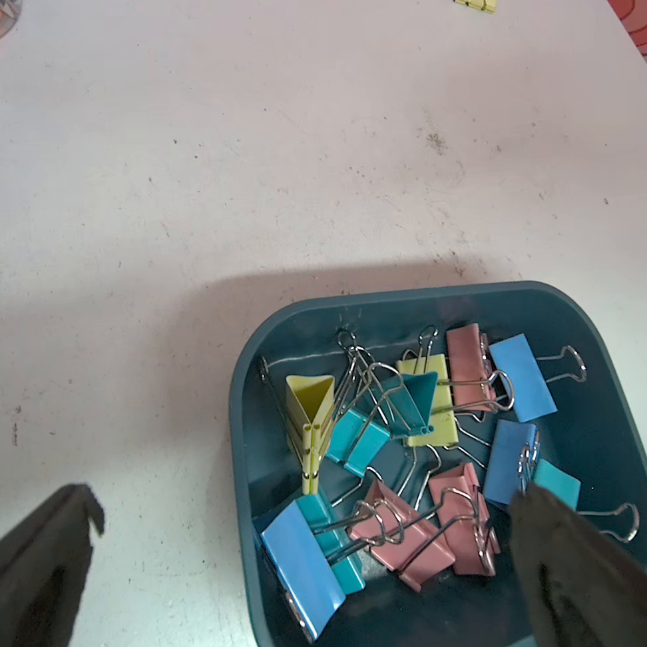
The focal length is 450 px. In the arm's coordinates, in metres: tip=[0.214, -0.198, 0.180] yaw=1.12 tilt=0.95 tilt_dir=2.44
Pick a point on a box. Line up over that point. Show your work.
Box: pixel (307, 496)
Spot straight below the gripper: (197, 495)
Error right in the image ≈ 0.052 m
Error up in the image ≈ 0.000 m
Image right, in the arm's axes = (cos(yaw), sin(yaw)) = (cos(1.12), sin(1.12)) = (0.436, 0.900)
Image up, in the arm's axes = (-sin(yaw), cos(yaw)) = (-0.900, 0.436)
Move = error right × image right + error up × image up = 0.052 × (0.436, 0.900) + 0.000 × (-0.900, 0.436) = (0.023, 0.047) m
New position = tip + move = (0.214, -0.198) + (0.023, 0.047) = (0.237, -0.151) m
Distance to move = √(0.023² + 0.047²) = 0.052 m
Lined up before moving (within 0.02 m)? 0.052 ≥ 0.02, so no
